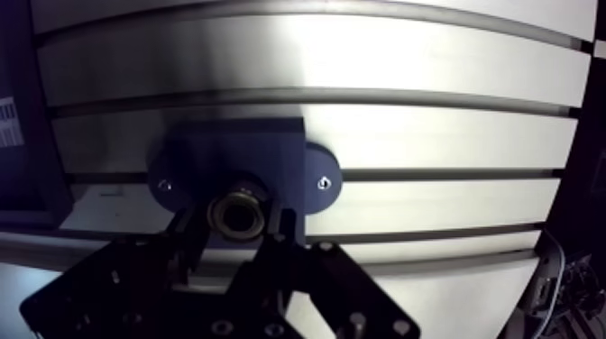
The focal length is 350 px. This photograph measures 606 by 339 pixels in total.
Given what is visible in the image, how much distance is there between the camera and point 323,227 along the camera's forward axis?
22.9 cm

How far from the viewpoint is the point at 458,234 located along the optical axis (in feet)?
0.786

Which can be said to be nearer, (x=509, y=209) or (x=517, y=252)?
(x=509, y=209)

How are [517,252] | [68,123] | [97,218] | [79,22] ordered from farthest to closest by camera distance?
[517,252] > [97,218] > [68,123] > [79,22]

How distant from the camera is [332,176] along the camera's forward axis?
0.656ft

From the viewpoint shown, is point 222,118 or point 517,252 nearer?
point 222,118

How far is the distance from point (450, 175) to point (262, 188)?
4.93 inches

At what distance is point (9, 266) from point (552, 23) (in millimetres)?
482

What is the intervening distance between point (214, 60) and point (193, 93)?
0.025 metres

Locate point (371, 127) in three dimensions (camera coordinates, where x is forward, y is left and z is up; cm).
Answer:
(19.6, -4.1, 3.0)

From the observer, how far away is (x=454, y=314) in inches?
10.41

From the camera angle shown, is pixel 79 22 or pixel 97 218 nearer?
pixel 79 22

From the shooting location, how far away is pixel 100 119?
18.8 cm

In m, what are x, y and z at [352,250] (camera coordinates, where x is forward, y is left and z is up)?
(0.240, -0.037, -0.050)

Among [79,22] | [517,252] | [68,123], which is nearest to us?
[79,22]

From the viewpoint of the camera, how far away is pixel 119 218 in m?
0.224

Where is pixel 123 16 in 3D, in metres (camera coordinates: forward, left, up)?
(0.165, 0.101, 0.094)

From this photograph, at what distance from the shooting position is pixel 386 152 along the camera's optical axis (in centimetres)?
20.4

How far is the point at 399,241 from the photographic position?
0.239 metres

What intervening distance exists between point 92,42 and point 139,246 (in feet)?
0.417

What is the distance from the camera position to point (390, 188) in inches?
8.50

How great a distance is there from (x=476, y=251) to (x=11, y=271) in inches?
16.60

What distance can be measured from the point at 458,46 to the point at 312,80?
8.7 cm
